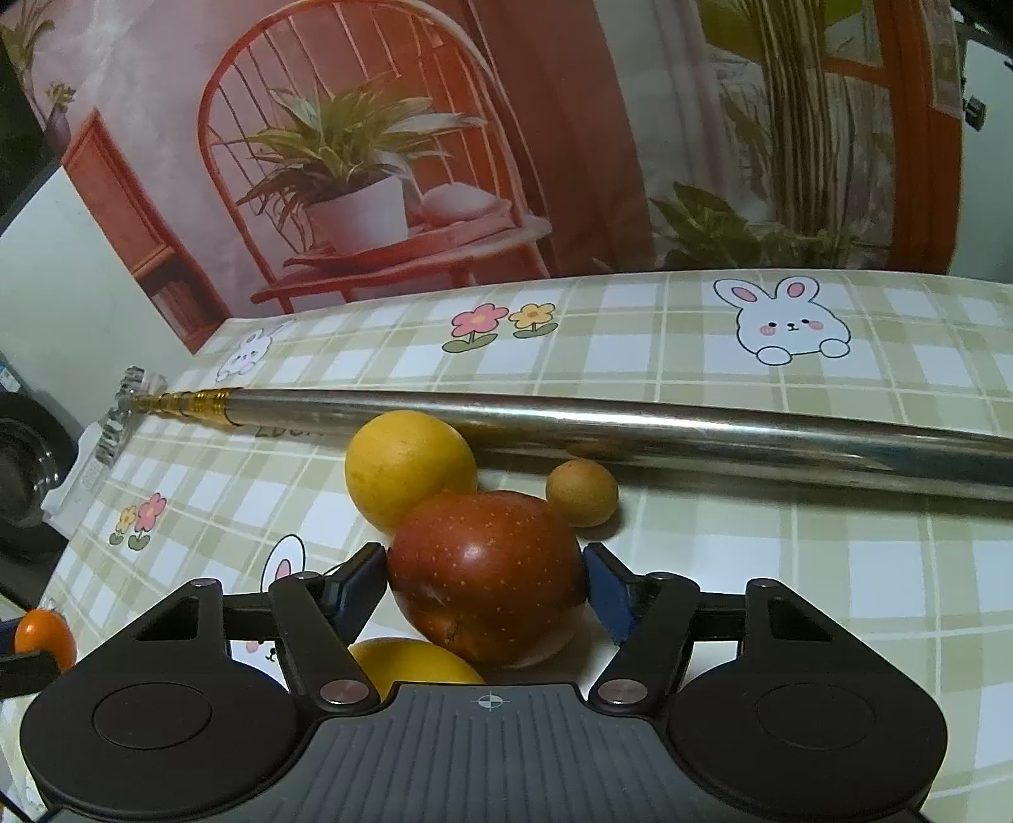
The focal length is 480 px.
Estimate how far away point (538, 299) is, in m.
0.311
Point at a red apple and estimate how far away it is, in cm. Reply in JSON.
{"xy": [488, 570], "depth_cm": 11.5}
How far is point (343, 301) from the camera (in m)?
0.624
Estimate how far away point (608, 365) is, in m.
0.245
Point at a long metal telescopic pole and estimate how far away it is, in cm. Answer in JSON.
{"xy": [634, 428], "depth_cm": 17.9}
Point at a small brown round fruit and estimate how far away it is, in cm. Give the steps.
Location: (581, 492)
Opposite edges: (558, 465), (609, 519)
Size in the image = sqrt((609 - 558)^2 + (519 - 465)^2) = 74 px
True size ≈ 2.9 cm
Distance = focal length * true size / size in the image = 480 * 2.9 / 74 = 18.8 cm
